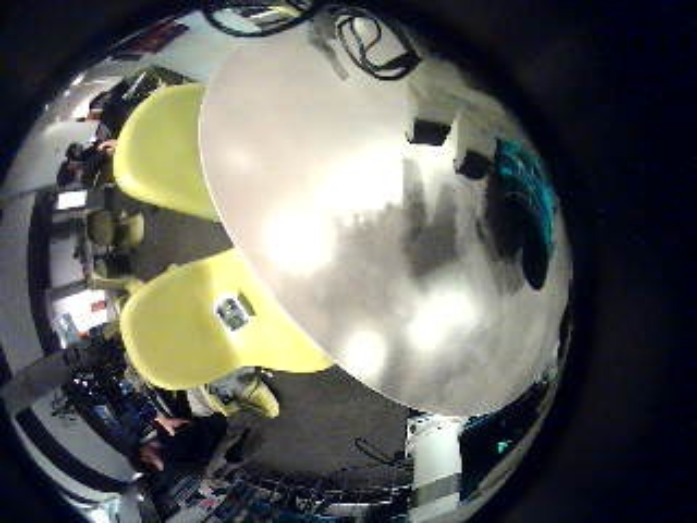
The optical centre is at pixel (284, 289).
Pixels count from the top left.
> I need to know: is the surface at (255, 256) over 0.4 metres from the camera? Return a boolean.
False
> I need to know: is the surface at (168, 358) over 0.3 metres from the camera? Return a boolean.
True
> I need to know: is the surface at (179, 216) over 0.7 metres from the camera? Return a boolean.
True
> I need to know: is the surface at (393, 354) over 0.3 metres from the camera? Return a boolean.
False
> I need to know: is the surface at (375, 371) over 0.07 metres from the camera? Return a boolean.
True
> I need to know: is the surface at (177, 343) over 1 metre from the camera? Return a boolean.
False
